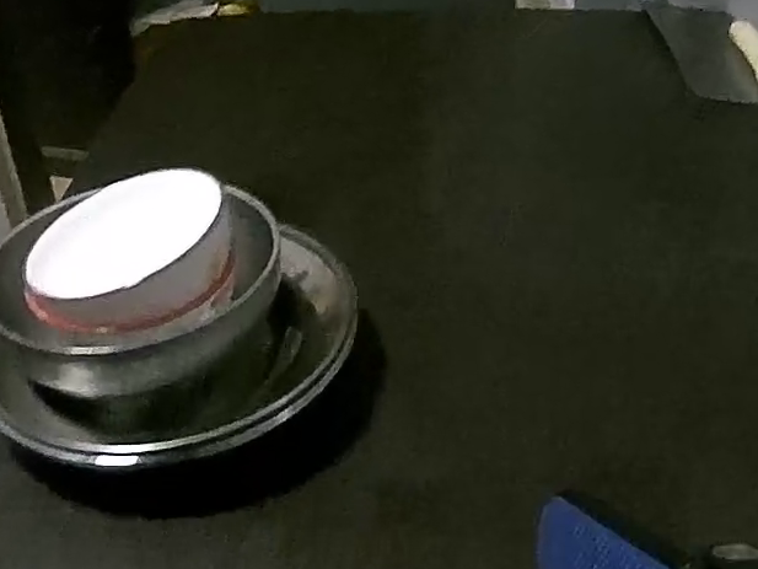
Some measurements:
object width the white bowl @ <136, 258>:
8 cm.
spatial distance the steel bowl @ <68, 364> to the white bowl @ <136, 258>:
5 cm.
